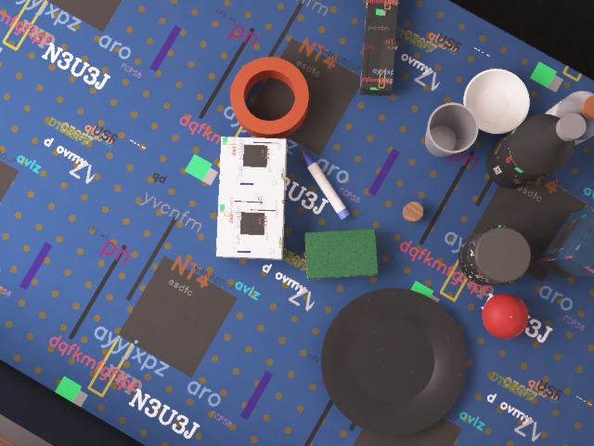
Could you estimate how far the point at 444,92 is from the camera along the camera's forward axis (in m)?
1.307

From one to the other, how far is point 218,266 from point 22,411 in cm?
34.7

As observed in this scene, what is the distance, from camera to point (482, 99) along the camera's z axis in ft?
4.269

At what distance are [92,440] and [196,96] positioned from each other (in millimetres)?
525

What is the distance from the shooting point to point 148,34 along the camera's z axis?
4.324ft

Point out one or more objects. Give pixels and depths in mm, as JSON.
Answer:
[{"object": "cup", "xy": [451, 129], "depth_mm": 1297}, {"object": "jar", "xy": [495, 255], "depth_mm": 1166}]

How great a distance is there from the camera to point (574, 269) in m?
1.167

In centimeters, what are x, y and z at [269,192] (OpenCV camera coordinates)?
(-3.9, -4.3, 123.3)

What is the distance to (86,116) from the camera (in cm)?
130.9

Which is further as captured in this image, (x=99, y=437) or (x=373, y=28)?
(x=373, y=28)

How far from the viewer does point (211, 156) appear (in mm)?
1302

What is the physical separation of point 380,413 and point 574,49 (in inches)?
38.26

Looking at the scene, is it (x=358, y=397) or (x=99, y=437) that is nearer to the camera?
(x=99, y=437)

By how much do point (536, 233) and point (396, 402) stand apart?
0.329 m

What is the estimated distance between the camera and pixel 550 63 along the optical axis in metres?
1.309

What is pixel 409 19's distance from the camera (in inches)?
51.81

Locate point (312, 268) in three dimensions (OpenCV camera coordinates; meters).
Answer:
(0.022, 0.067, 1.248)
